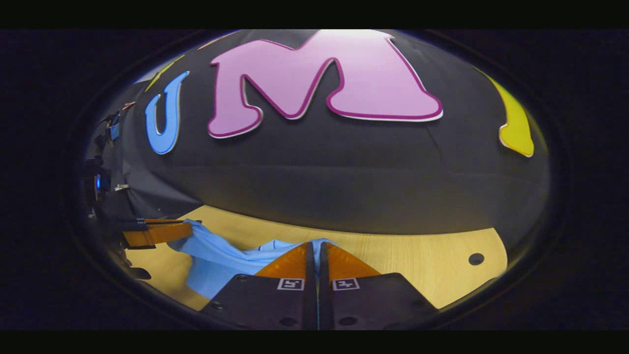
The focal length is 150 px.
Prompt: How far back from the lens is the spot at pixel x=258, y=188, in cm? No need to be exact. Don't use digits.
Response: Thirty-two centimetres.

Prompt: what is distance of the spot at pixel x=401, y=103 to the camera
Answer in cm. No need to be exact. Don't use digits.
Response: Thirteen centimetres.

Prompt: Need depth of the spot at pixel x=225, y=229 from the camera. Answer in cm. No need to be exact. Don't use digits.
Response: Forty-two centimetres.

